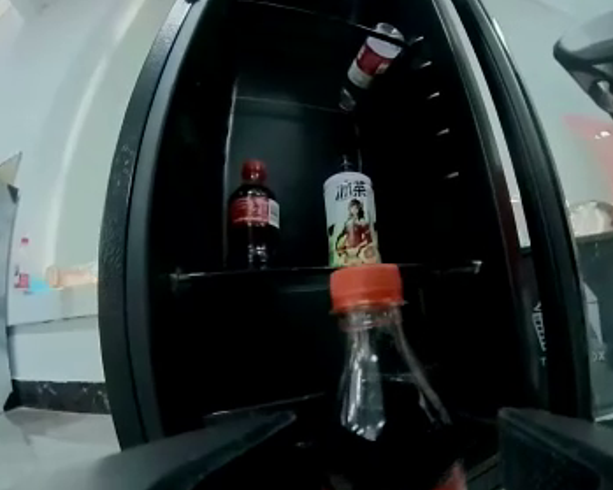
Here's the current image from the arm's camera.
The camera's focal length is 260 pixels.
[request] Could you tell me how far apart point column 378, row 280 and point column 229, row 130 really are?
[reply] 56.7 cm
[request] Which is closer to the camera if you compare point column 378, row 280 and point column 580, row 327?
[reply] Point column 378, row 280
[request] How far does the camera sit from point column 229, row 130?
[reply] 56.5 cm
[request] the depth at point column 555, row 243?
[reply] 17.6 cm
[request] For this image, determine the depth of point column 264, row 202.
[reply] 33.3 cm
